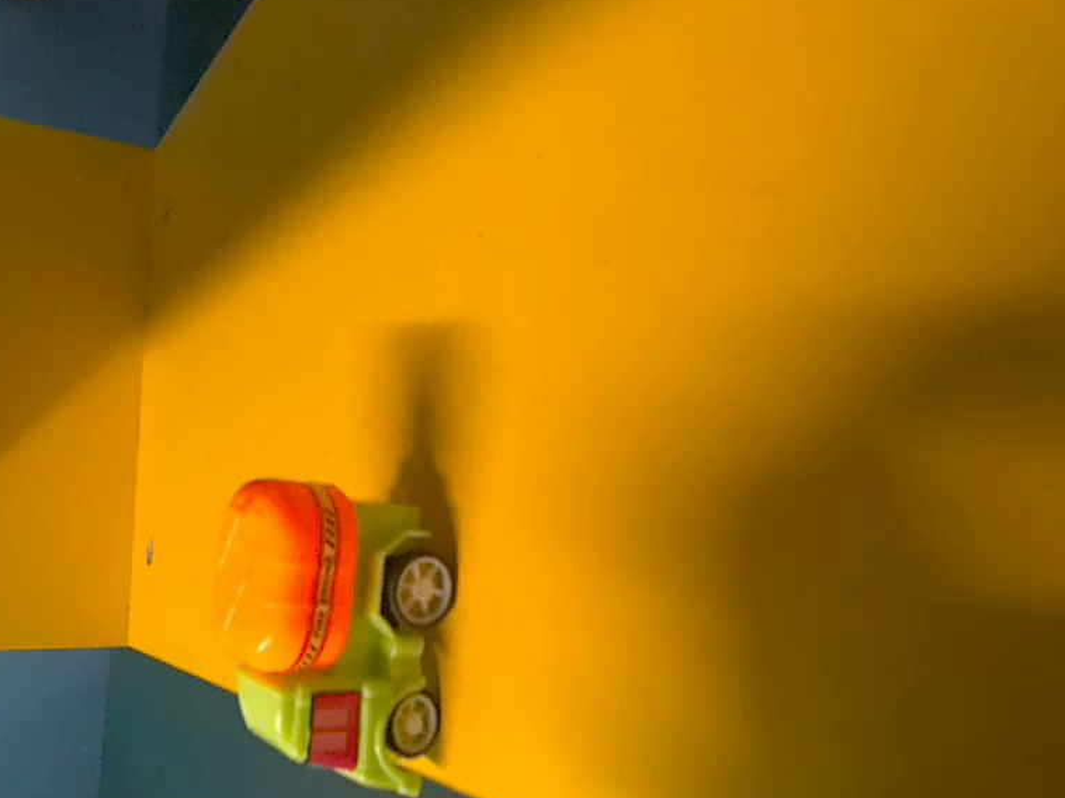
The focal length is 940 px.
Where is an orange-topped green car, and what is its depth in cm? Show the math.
Pixel: (329, 586)
Edges: (221, 625), (424, 646)
Span in pixels = √((424 - 221)² + (646 - 625)²) = 204 px
True span ≈ 3.5 cm
Distance = focal length × true span / span in pixels = 940 × 3.5 / 204 = 16.1 cm
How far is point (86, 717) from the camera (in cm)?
49.8
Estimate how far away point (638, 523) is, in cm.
12.3
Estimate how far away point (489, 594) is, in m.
0.155
